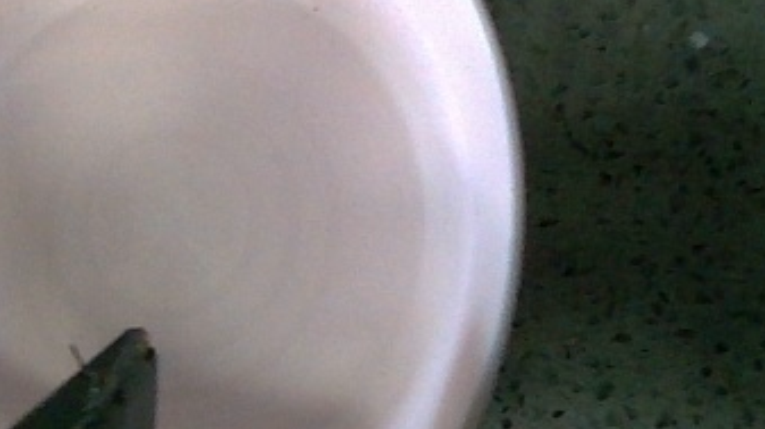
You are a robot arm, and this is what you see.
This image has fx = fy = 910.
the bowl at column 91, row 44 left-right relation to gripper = left
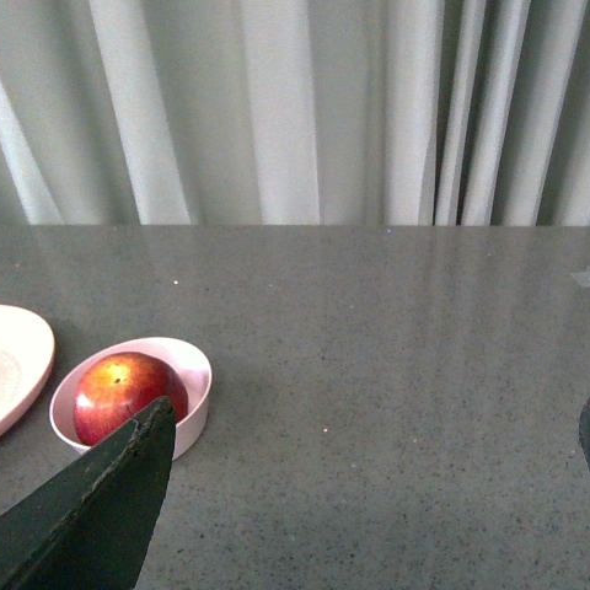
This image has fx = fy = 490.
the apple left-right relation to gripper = left
